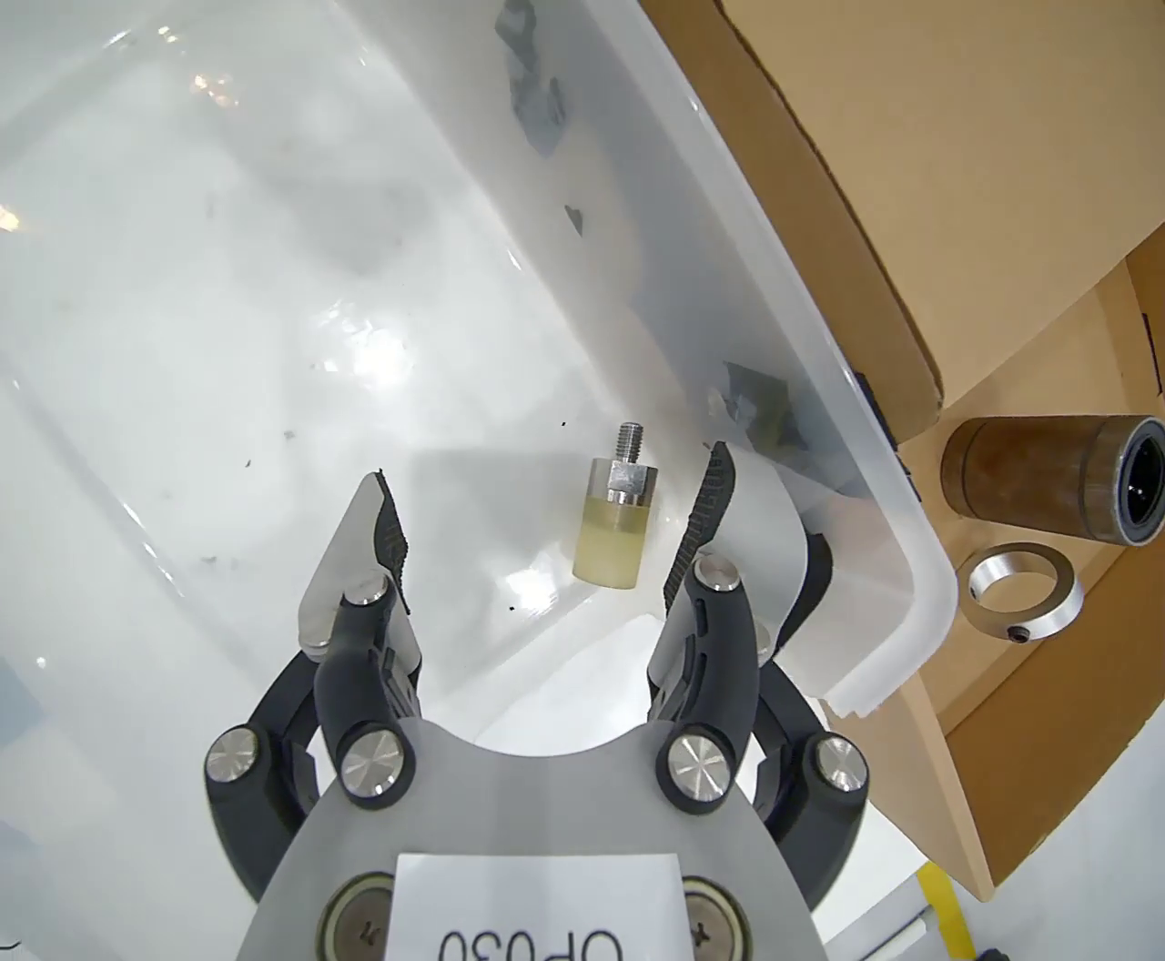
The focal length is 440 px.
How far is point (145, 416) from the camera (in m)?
0.149
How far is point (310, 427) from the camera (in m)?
0.157
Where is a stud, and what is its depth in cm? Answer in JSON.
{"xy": [615, 529], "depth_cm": 15.7}
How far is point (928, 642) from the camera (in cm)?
8.9
